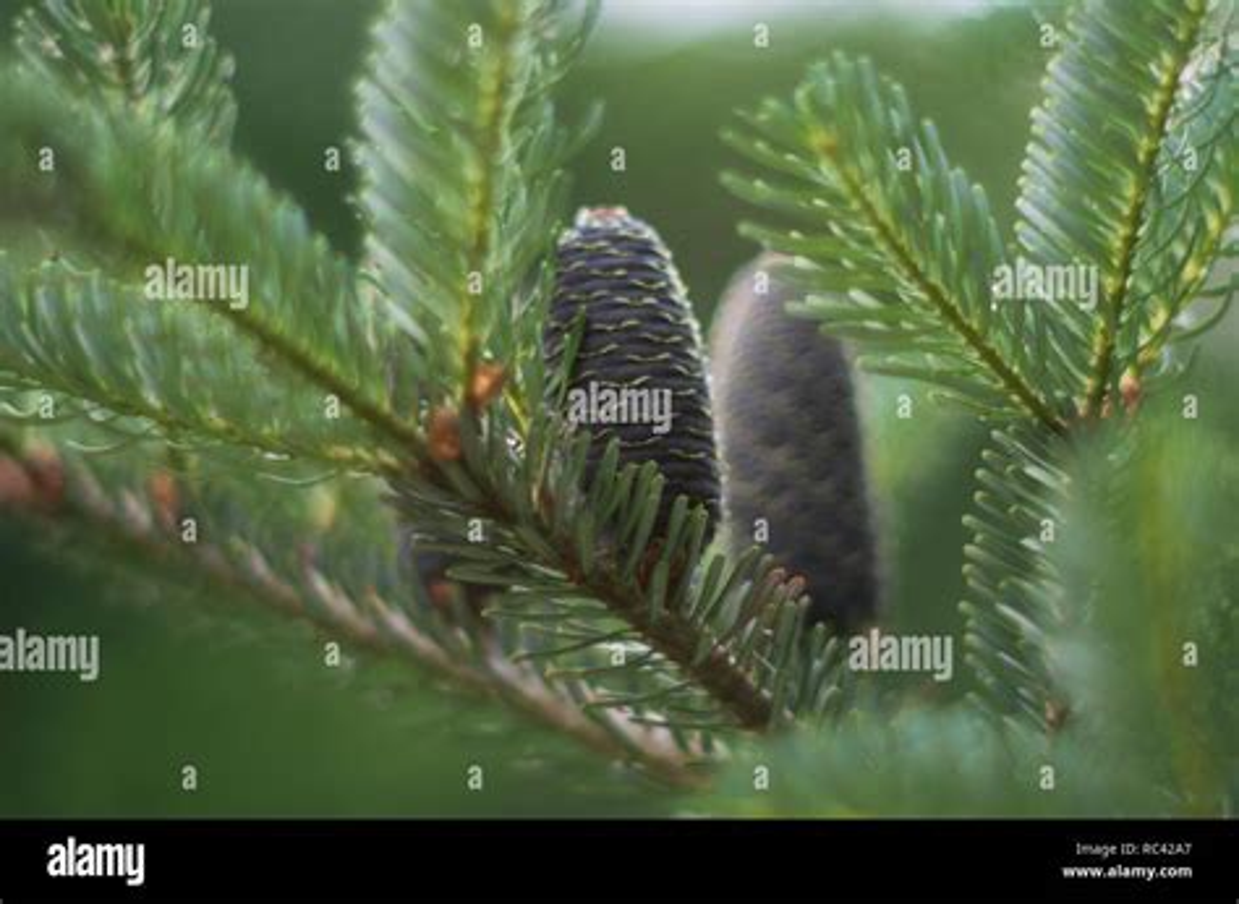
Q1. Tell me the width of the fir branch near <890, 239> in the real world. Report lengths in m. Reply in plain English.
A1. Best guess: 0.039 meters.

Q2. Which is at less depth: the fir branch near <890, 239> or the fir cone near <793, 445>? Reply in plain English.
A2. I'd say the fir branch.

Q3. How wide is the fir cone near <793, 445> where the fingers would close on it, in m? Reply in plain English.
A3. That'd be about 0.032 meters.

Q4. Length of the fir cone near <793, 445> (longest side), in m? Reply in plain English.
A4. It comes to about 0.087 meters.

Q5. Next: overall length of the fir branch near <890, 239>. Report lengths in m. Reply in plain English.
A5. I'd guess 0.082 meters.

